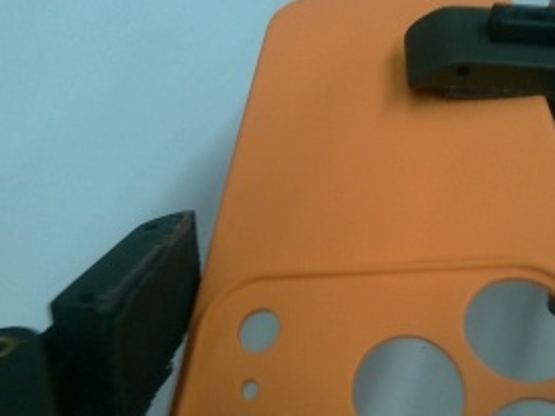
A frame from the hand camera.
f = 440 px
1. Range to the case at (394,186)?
8.2 cm
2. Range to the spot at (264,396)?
6.9 cm
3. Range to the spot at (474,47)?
8.0 cm
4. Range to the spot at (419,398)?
17.0 cm
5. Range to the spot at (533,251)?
7.1 cm
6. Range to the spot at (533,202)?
7.6 cm
